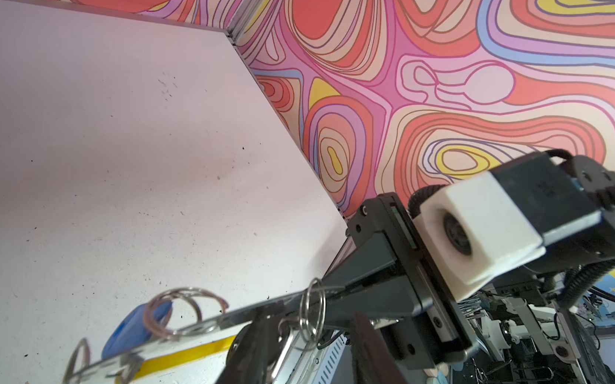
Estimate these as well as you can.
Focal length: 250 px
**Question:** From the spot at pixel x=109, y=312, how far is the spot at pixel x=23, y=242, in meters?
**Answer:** Close to 0.126 m.

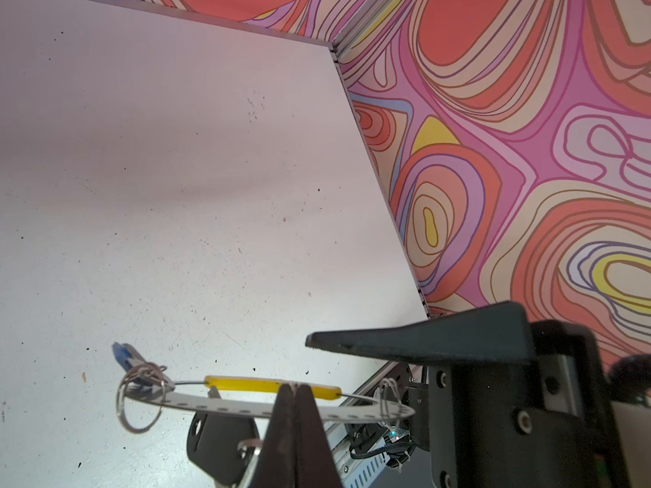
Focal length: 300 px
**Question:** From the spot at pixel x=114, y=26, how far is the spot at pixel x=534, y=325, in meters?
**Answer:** Close to 0.616 m.

